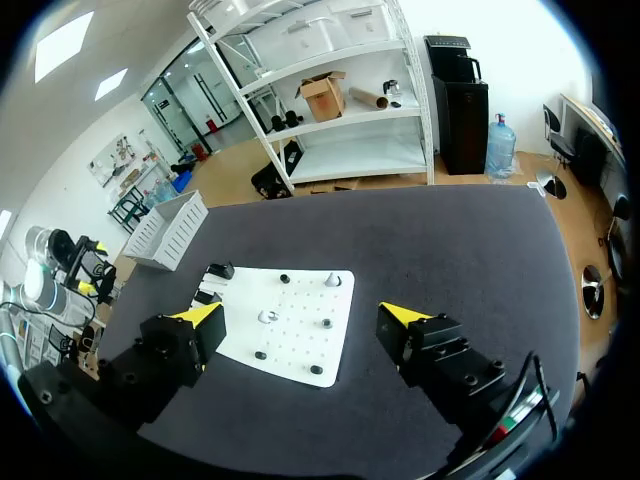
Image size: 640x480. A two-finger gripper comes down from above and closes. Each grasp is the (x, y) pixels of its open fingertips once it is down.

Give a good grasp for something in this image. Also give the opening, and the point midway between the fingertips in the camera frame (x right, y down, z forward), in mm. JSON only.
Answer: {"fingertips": [[225, 286], [233, 261]], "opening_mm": 52, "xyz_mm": [-142, 73, 363]}

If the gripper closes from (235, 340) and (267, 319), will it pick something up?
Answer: No

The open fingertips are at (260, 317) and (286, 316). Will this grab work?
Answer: Yes

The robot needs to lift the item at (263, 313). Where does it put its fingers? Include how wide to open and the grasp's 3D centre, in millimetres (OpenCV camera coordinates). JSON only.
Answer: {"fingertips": [[256, 333], [291, 307]], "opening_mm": 63, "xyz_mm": [-47, 120, 270]}

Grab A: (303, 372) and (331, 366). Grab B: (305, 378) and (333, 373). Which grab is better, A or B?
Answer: A

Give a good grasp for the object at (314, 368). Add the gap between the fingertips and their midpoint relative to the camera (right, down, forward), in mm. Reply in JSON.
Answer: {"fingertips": [[312, 381], [322, 358]], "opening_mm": 33, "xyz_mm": [11, 162, 213]}

